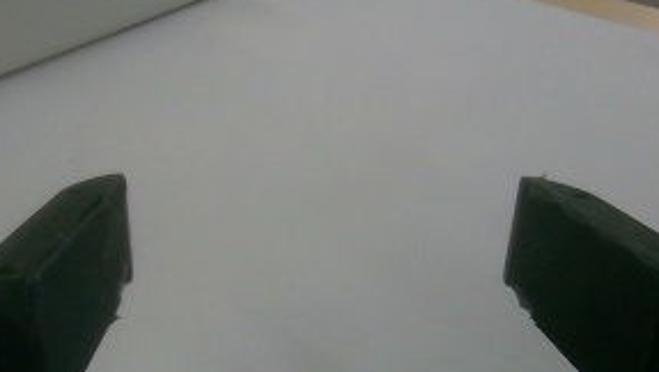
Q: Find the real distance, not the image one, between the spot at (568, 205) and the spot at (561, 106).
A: Roughly 25.2 centimetres.
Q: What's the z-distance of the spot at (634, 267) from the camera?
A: Roughly 7.6 centimetres.
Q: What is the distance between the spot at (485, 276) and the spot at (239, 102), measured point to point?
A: Roughly 18.1 centimetres.
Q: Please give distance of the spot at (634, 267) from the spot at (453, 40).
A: Roughly 32.5 centimetres.
